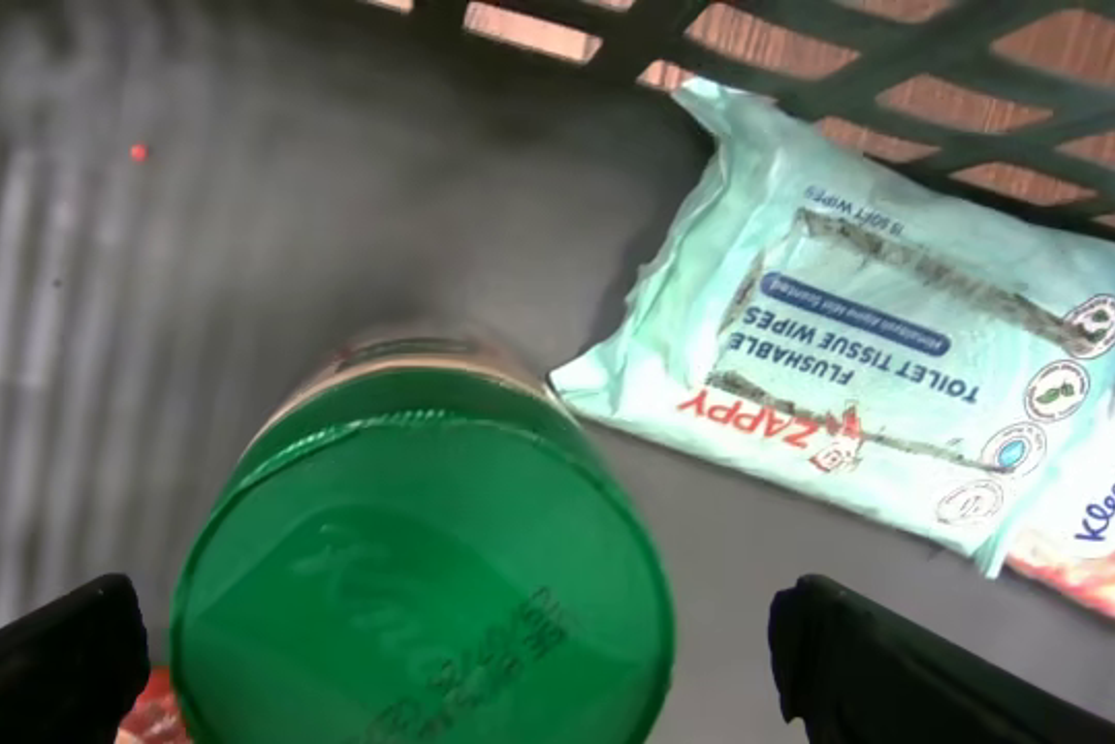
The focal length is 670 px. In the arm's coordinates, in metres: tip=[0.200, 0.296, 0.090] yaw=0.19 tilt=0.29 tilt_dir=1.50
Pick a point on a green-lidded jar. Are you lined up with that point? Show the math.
Green-lidded jar: at (422, 554)
Where the gripper would land: (462, 610)
Offset right in the picture ≈ -0.006 m
Offset up in the picture ≈ 0.018 m
Picture right, in the arm's axes = (cos(yaw), sin(yaw)) = (cos(0.19), sin(0.19)) = (0.982, 0.189)
Picture up, in the arm's axes = (-sin(yaw), cos(yaw)) = (-0.189, 0.982)
Move = offset right × picture right + offset up × picture up = -0.006 × (0.982, 0.189) + 0.018 × (-0.189, 0.982) = (-0.009, 0.017) m
Target = tip + move = (0.200, 0.296) + (-0.009, 0.017) = (0.191, 0.313) m
Length of the move = √((-0.009)² + 0.017²) = 0.019 m
Lined up (within 0.02 m)? 0.019 < 0.02, so yes
